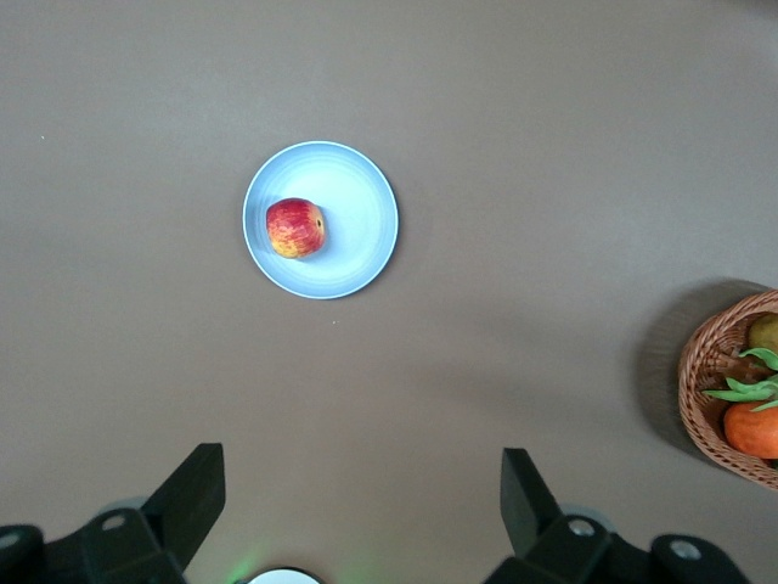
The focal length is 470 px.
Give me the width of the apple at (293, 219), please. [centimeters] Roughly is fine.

The real-world width of the apple at (293, 219) is close to 7 centimeters.

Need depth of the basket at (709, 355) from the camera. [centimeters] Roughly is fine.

Seen from the camera, the basket at (709, 355) lies at a depth of 61 centimeters.

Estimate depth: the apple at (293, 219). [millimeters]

From the viewpoint of this photo, the apple at (293, 219) is 551 millimeters away.

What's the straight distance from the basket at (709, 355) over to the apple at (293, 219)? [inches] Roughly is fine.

From the basket at (709, 355) to the apple at (293, 219) it is 22 inches.

